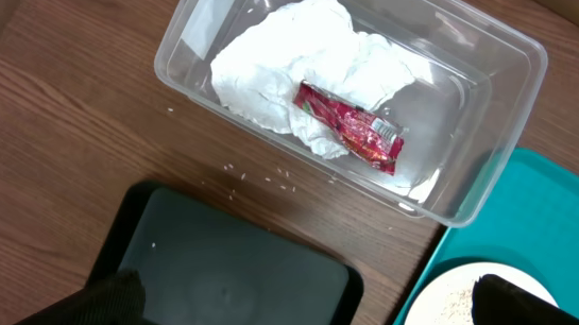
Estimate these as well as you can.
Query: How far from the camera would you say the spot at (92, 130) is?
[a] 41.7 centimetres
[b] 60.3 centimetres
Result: a
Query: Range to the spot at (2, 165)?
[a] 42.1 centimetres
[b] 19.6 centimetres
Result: a
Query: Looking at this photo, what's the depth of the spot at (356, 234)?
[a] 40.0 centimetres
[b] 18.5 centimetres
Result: a
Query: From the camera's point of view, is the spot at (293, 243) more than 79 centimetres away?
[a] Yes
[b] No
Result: b
